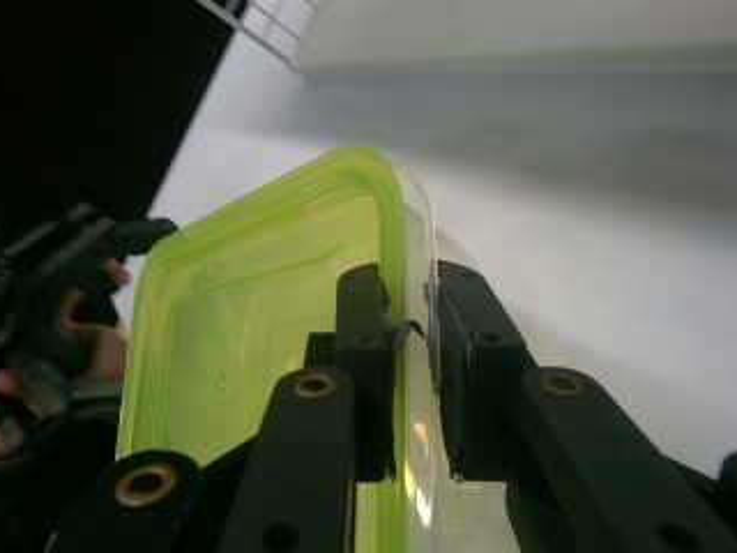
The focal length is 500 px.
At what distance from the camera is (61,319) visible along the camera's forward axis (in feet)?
0.906

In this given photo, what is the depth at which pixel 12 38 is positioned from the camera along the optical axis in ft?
2.964

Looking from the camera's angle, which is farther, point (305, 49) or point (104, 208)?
point (104, 208)

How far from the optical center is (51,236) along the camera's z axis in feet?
0.951

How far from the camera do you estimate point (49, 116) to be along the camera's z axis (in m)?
0.978

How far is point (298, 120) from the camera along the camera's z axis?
1.073ft

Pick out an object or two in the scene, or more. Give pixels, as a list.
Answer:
- container (256, 335)

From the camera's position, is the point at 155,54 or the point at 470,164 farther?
the point at 155,54

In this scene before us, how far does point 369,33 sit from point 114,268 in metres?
0.193

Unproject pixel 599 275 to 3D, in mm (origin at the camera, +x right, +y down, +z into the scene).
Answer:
(68, 0, 148)

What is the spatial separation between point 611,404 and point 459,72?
0.183 meters

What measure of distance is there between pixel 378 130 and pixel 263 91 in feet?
0.553

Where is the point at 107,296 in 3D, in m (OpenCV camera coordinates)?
(-0.153, 0.011, 0.289)

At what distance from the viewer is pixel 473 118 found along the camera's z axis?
0.681ft

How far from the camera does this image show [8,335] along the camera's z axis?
0.822 ft

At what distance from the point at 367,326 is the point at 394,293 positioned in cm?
2.2

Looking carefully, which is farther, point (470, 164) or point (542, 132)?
point (470, 164)

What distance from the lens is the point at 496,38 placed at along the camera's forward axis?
191 millimetres
